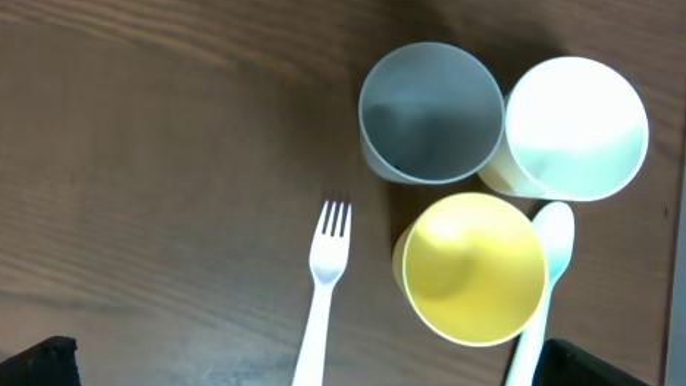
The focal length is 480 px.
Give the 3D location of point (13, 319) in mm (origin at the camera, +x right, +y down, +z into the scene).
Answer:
(-226, 87, 306)

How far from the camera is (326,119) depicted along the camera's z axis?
33.7 centimetres

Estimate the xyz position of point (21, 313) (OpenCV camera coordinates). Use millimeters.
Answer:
(-221, 83, 307)

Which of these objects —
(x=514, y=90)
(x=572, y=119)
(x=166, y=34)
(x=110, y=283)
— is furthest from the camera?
(x=166, y=34)

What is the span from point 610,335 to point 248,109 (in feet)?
0.958

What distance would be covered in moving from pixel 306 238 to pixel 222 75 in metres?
0.130

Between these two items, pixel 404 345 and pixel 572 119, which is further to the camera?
pixel 404 345

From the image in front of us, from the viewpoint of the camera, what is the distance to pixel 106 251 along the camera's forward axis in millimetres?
316

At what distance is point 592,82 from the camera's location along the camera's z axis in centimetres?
27.3

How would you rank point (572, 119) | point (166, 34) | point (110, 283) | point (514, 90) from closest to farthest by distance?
point (514, 90)
point (572, 119)
point (110, 283)
point (166, 34)

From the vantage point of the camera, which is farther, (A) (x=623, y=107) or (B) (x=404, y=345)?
(B) (x=404, y=345)

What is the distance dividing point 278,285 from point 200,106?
0.450ft

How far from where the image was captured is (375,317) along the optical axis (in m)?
0.326

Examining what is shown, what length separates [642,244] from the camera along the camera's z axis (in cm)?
34.6

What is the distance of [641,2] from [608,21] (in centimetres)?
2.8

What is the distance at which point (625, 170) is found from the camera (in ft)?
0.866

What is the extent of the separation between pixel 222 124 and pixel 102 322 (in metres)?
0.160

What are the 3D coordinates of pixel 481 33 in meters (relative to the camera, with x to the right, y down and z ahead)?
(0.098, -0.115, 0.353)

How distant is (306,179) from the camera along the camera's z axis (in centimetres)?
33.2

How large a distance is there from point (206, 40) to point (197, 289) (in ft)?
0.582

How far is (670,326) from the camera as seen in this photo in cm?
34.0

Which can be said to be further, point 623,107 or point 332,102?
point 332,102

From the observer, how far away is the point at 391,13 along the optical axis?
34.9 cm
